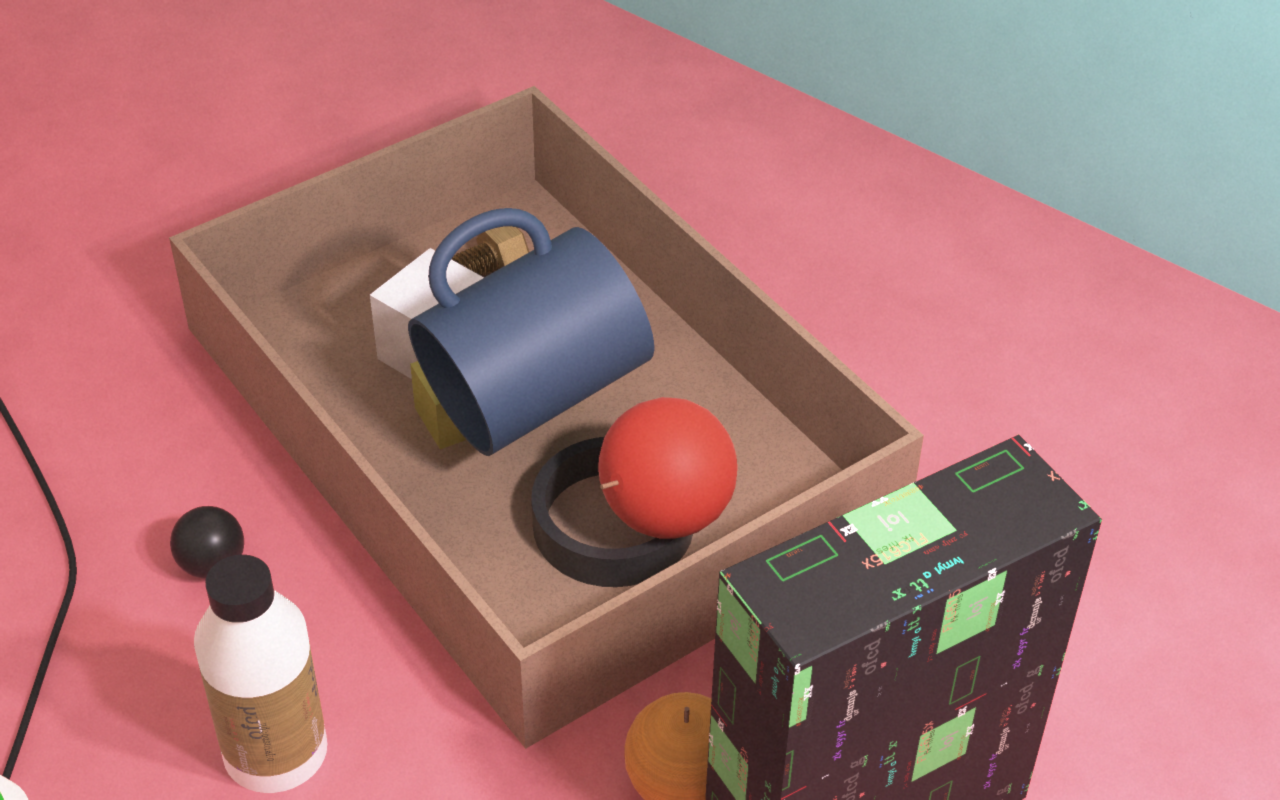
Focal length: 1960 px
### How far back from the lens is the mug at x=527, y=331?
The range from the camera to the mug at x=527, y=331 is 1046 millimeters.

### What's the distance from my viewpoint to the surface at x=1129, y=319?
In camera coordinates, the surface at x=1129, y=319 has a depth of 1229 millimeters.

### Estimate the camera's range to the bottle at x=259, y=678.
The depth of the bottle at x=259, y=678 is 915 millimeters.

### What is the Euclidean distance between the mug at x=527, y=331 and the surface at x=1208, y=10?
The vector from the mug at x=527, y=331 to the surface at x=1208, y=10 has a length of 446 millimeters.

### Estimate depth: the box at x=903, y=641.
Seen from the camera, the box at x=903, y=641 lies at a depth of 806 millimeters.

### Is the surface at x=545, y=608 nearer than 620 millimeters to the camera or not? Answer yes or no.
No

